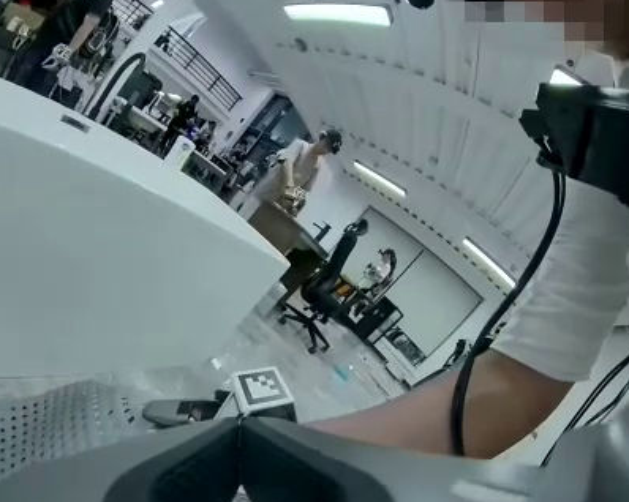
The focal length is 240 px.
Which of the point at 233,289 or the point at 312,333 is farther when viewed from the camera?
the point at 312,333

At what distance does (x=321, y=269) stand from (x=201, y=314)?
5.375 feet

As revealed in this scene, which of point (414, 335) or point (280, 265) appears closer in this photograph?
point (280, 265)

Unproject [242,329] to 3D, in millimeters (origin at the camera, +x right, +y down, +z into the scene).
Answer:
(-454, 504, 1436)

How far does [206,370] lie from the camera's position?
2.772ft

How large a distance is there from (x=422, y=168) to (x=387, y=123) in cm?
90.7

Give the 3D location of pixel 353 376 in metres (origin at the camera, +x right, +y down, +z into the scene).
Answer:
(0.478, 1.328, 2.414)

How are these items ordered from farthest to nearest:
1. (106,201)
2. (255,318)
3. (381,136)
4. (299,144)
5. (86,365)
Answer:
(381,136)
(299,144)
(255,318)
(86,365)
(106,201)

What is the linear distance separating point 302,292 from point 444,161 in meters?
2.870

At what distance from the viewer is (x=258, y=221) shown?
6.430ft

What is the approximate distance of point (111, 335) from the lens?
1.384ft

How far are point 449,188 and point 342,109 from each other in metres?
2.150

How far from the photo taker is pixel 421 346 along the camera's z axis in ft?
16.287

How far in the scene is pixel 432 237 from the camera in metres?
5.268

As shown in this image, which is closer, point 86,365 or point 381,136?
point 86,365

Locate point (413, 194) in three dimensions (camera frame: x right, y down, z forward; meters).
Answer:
(1.919, -1.107, 4.800)

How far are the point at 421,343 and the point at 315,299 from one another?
3.977 metres

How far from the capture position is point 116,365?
48.1cm

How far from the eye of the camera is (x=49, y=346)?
28.9 cm

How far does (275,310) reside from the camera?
90.40 inches

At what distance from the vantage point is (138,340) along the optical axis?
19.75 inches

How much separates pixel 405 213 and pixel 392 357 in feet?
10.290

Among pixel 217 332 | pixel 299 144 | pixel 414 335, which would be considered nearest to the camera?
pixel 217 332
